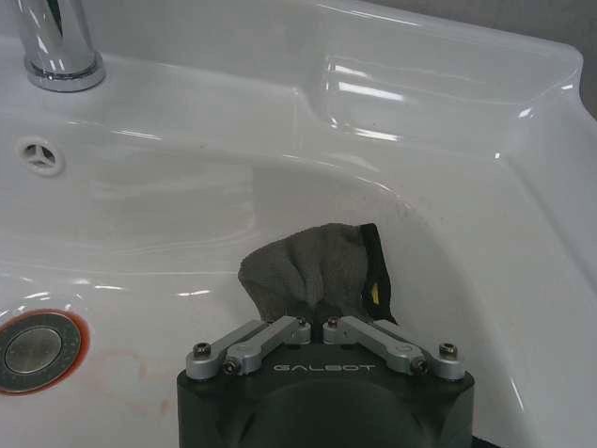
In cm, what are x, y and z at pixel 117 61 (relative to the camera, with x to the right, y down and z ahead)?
(-13.3, -11.9, 26.6)

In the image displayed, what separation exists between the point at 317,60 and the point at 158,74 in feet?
0.392

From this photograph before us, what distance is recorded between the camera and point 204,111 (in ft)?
0.862

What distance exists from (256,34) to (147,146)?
0.384 ft

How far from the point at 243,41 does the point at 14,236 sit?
236 millimetres

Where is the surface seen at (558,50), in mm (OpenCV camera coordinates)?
(205, -137, 289)

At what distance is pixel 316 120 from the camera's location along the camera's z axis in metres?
0.281

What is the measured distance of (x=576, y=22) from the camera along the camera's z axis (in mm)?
297

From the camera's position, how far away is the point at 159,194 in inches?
10.87

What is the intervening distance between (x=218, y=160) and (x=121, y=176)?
0.232 feet

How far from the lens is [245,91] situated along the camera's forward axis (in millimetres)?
282

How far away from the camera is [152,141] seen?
245 millimetres

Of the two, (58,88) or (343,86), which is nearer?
(58,88)

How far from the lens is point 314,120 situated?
281 mm

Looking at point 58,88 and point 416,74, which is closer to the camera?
point 58,88

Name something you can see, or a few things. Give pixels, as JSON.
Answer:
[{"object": "towel", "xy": [317, 271]}]

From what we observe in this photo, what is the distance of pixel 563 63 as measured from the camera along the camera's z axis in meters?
0.289
